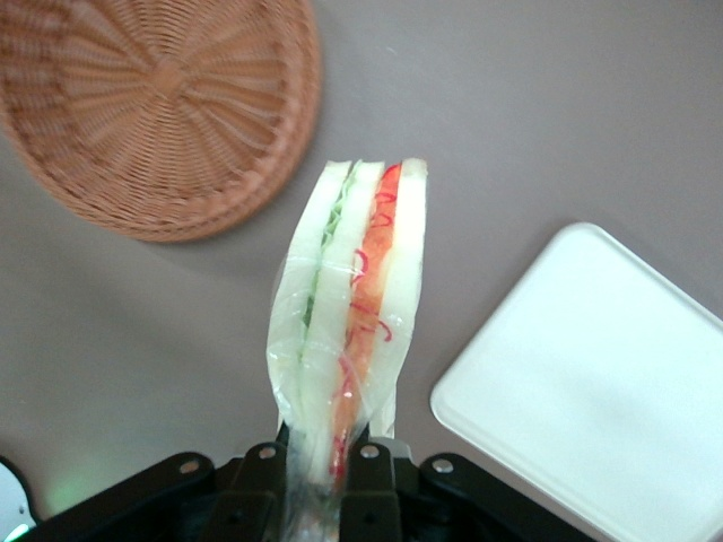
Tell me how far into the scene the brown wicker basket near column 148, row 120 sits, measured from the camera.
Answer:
42.0cm.
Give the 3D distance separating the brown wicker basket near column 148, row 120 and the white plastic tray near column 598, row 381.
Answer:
53.9cm.
